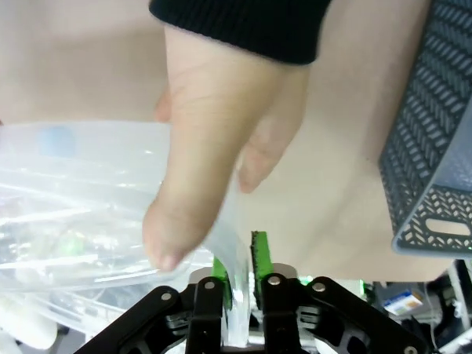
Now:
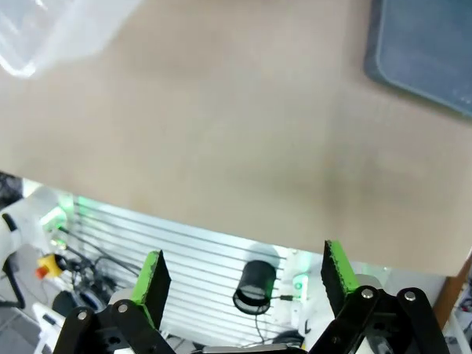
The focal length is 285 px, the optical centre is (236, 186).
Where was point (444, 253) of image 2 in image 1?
[423, 271]
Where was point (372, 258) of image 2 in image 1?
[364, 278]
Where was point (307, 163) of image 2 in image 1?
[314, 233]
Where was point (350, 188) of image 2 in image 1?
[350, 245]
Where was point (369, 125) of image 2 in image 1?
[373, 206]
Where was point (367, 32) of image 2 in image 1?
[389, 129]
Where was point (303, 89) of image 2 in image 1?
[314, 184]
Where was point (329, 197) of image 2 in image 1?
[332, 250]
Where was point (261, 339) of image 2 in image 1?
hidden
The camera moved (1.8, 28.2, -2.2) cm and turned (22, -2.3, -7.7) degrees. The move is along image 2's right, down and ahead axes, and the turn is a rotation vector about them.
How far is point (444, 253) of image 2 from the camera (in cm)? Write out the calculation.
Match in image 1: (423, 271)
Lens distortion: too large to triangulate
Depth ≈ 38.4 cm
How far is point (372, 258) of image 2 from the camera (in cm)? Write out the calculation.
Match in image 1: (364, 278)
Lens distortion: too large to triangulate
Depth ≈ 41.8 cm
